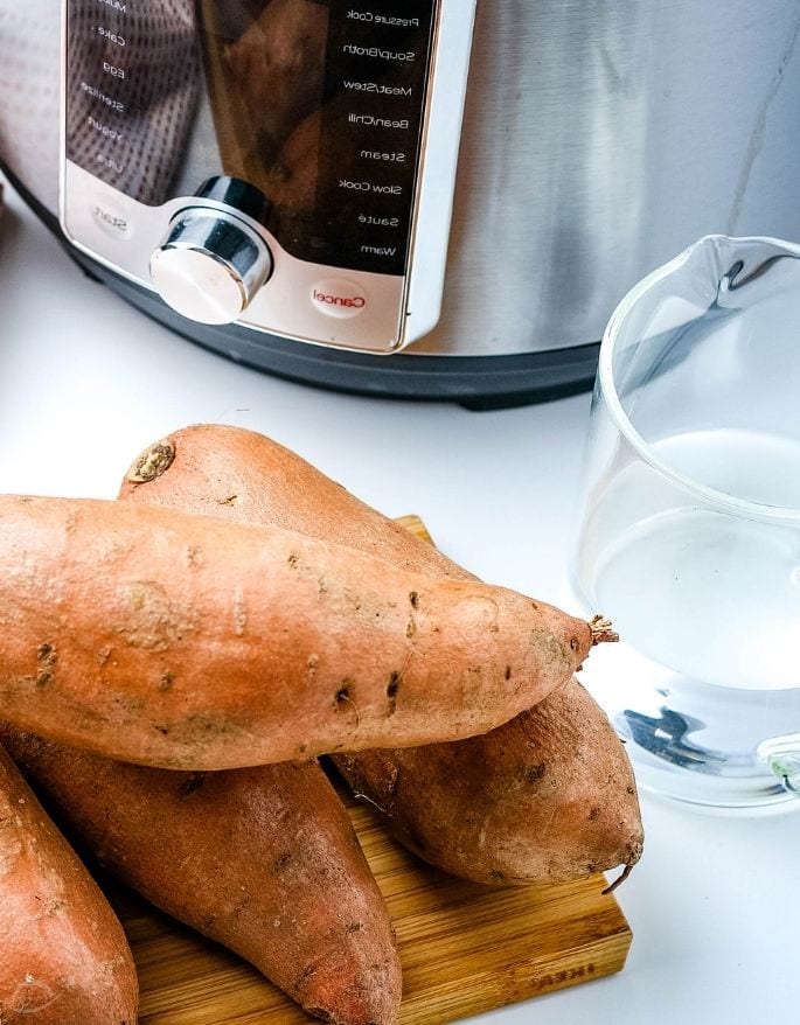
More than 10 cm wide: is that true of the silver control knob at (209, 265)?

No

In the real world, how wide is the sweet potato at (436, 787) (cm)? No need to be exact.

About 7 cm

